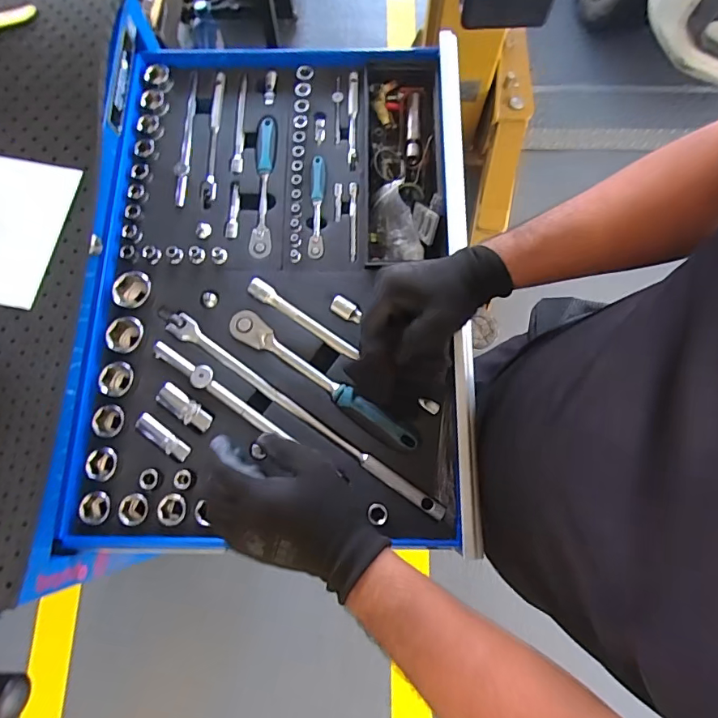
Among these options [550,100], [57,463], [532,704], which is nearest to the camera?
[532,704]

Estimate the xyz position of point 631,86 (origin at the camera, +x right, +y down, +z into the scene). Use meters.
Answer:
(1.014, -1.014, 1.716)

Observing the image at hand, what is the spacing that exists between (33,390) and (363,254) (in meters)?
0.36

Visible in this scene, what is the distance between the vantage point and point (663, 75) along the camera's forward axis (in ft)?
5.58

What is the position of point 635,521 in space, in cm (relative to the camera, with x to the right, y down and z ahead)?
(13.6, 8.0, 22.7)

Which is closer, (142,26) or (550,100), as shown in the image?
(142,26)

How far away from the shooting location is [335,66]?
59.9cm

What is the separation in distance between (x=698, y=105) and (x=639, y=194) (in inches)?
74.00

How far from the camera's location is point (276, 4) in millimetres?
1746

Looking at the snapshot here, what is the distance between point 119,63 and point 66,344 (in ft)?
1.13

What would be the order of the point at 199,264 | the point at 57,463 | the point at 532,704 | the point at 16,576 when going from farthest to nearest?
the point at 199,264, the point at 57,463, the point at 16,576, the point at 532,704

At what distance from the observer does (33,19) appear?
1.674ft

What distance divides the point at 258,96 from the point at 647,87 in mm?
1773

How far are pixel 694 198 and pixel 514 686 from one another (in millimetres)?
373

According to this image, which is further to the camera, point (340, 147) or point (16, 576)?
point (340, 147)

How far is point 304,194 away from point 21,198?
0.29 meters

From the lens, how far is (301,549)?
36.6 cm

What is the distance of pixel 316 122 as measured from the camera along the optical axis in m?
0.58

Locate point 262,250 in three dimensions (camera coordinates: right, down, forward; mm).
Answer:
(-113, -128, 541)

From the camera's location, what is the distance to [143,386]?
19.82 inches

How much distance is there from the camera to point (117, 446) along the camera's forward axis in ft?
1.59

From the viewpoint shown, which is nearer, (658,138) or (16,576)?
(16,576)

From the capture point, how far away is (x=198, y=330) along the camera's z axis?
1.706 ft
